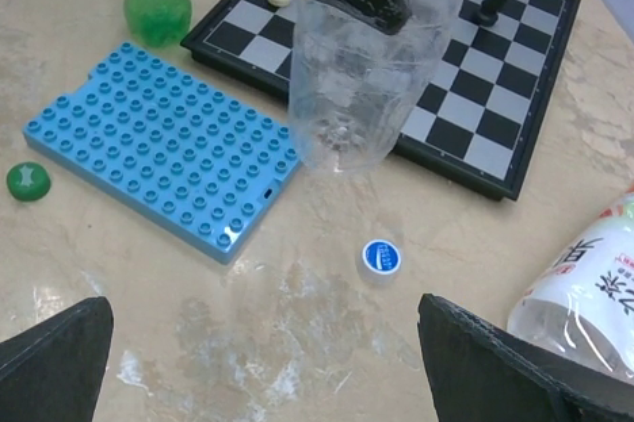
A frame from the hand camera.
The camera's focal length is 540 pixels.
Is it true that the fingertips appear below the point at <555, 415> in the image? No.
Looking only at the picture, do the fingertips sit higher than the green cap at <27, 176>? No.
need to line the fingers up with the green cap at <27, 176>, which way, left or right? Left!
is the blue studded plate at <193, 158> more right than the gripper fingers no
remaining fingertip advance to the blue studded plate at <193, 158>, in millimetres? That'd be 230 millimetres.
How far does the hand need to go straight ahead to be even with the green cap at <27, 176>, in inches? That'd be 8.1 inches.
